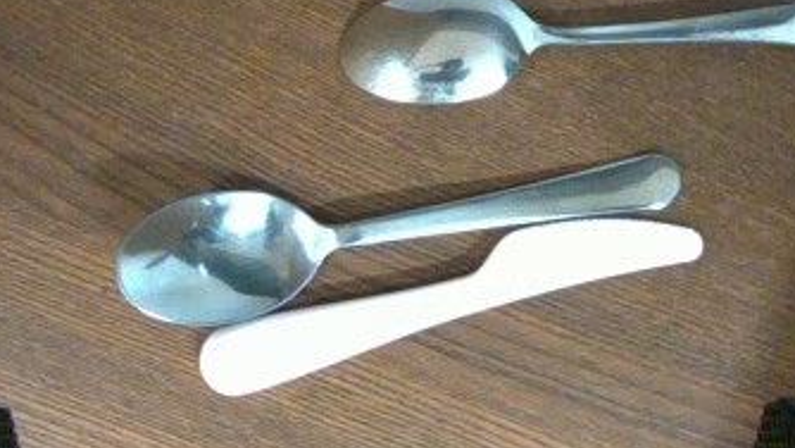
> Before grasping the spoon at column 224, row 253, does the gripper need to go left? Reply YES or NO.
YES
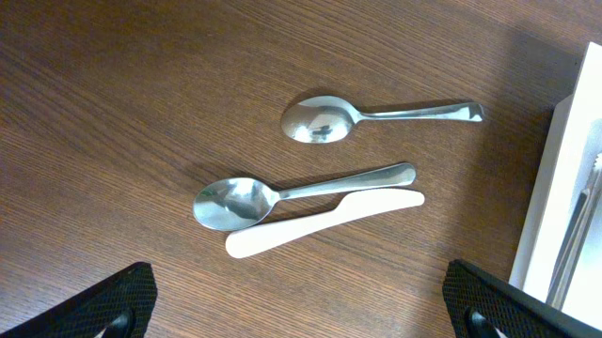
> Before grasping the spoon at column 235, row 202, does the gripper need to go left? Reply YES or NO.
YES
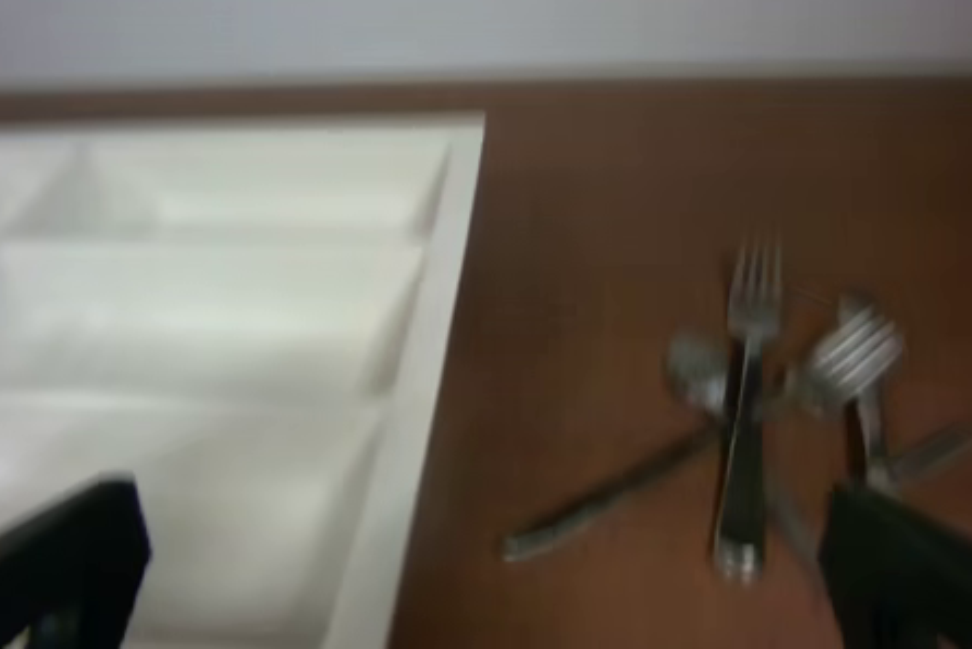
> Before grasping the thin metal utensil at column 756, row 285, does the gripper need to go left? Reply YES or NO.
NO
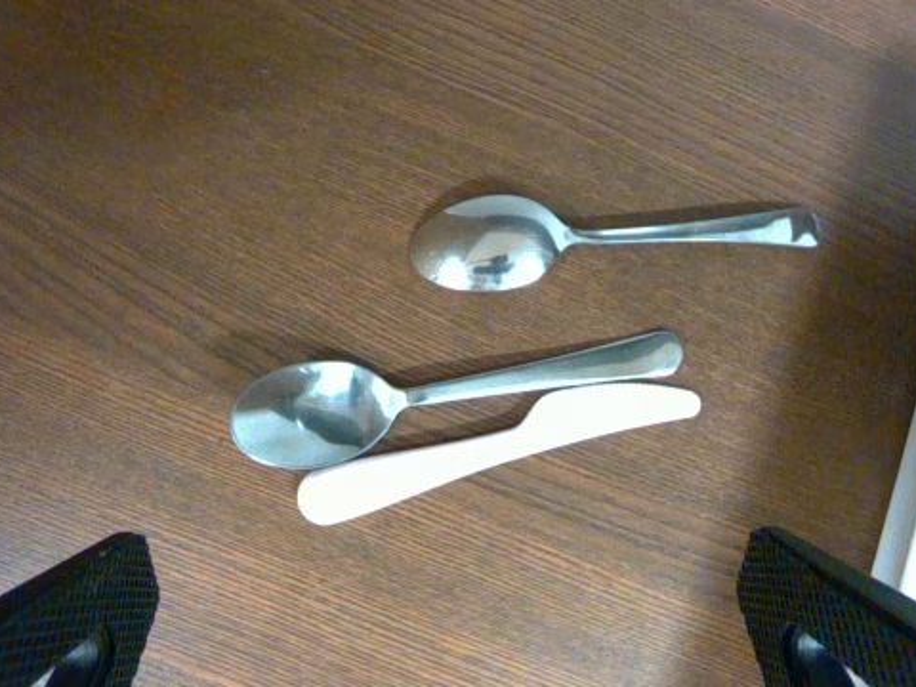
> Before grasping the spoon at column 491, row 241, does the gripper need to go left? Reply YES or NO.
NO
